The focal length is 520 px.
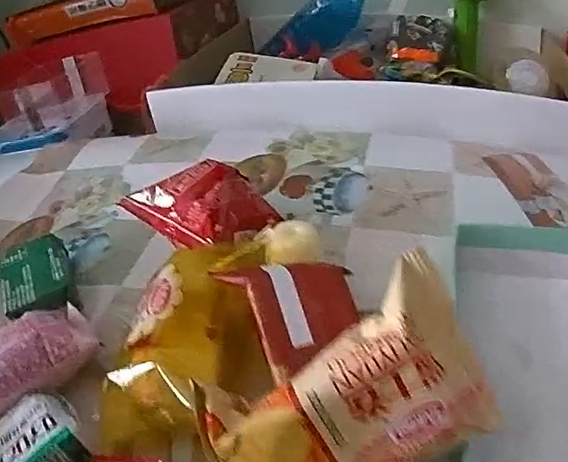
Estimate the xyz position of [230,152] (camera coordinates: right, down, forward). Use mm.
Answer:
(-40, -61, 397)

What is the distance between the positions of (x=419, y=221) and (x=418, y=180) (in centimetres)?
4.3

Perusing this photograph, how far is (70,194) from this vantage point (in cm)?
39.3

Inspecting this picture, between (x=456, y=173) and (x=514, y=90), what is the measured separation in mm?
188

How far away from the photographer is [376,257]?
0.954ft

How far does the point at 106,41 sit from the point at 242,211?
1.377 ft

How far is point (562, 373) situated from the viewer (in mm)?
209

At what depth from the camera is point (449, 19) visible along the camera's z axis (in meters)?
0.619

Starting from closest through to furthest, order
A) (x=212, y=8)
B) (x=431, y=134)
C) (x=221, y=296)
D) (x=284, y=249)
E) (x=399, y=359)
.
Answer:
(x=399, y=359)
(x=221, y=296)
(x=284, y=249)
(x=431, y=134)
(x=212, y=8)

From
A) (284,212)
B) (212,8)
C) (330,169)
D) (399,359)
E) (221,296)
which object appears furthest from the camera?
(212,8)

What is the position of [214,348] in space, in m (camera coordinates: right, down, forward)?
(-0.027, 0.046, 0.200)

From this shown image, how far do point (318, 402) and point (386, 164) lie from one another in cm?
24.5

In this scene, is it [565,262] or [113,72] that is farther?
[113,72]

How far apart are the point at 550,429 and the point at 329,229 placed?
0.173 metres

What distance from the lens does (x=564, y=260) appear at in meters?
0.257

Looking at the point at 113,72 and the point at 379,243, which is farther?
the point at 113,72

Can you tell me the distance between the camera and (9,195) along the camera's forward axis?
406 millimetres

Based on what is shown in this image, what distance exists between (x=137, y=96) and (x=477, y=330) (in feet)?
1.646

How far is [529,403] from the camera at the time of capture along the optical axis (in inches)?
7.80

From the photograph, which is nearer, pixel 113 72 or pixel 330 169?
pixel 330 169

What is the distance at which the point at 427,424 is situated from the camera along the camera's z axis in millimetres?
146

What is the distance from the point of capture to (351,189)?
0.344 meters

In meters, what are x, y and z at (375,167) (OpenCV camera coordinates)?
(0.063, -0.046, 0.360)
